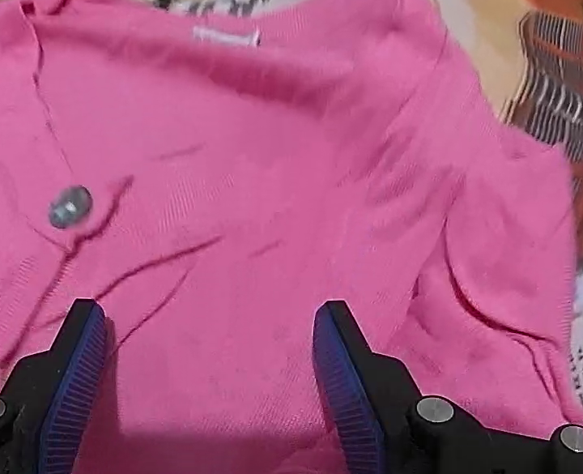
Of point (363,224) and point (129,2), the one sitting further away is point (129,2).
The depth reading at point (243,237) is 5.5in.
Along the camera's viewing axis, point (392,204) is 5.7in out.
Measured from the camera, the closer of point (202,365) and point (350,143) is point (202,365).
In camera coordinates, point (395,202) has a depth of 5.7in.
